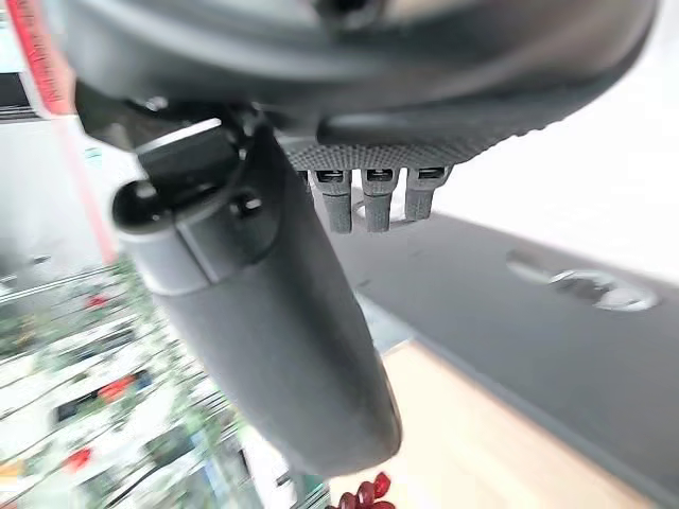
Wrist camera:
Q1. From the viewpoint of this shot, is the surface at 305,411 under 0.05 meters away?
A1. no

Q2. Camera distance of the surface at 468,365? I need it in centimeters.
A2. roughly 36.8 centimeters

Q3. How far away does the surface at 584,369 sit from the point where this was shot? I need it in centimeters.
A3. roughly 35.3 centimeters

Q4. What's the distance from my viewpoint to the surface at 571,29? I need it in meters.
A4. roughly 0.042 meters

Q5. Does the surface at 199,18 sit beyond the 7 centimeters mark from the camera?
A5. no

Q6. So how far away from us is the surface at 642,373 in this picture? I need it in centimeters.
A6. roughly 34.2 centimeters

